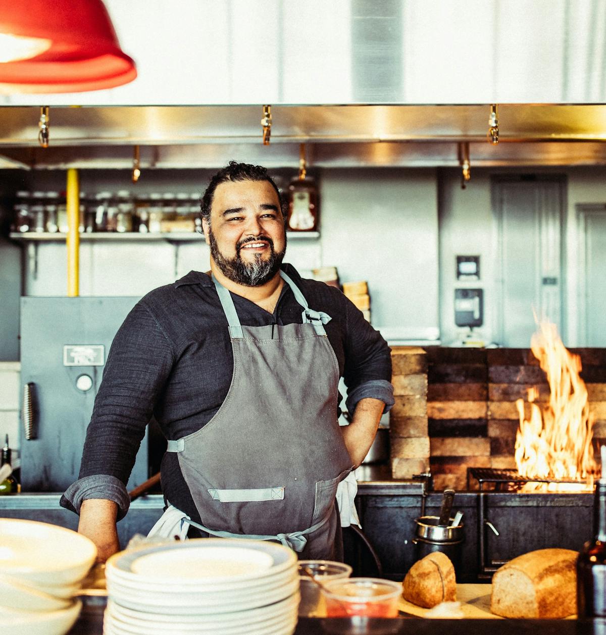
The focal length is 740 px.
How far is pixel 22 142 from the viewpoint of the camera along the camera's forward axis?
3.37 meters

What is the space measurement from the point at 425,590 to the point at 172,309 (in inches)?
34.1

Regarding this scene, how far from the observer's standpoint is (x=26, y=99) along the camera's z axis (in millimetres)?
2551

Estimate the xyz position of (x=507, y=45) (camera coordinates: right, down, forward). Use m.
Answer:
(0.69, -0.92, 2.49)

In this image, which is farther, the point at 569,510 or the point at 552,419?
the point at 552,419

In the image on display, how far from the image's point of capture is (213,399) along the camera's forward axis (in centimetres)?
170

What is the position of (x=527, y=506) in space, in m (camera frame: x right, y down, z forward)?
(0.76, 0.64, 2.49)

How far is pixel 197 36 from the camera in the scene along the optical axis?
251 centimetres

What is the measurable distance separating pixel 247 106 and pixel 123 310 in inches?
34.1

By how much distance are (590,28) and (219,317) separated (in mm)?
1684

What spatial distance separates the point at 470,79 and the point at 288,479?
156 centimetres

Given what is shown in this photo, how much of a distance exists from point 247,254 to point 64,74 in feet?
2.47

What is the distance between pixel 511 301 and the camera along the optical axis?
223 inches

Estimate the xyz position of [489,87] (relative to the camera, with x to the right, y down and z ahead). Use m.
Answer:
(0.63, -0.78, 2.51)

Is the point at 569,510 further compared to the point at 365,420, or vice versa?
the point at 569,510

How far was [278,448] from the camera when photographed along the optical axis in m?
1.66

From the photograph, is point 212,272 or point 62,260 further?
point 62,260

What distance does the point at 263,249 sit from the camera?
6.03 feet

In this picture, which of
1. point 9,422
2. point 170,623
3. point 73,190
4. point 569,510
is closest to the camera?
point 170,623

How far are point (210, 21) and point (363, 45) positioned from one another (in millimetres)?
526

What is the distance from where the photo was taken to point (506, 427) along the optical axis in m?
3.01

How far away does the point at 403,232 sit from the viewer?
17.8 ft

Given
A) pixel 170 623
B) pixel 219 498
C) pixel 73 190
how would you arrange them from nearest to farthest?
pixel 170 623 < pixel 219 498 < pixel 73 190
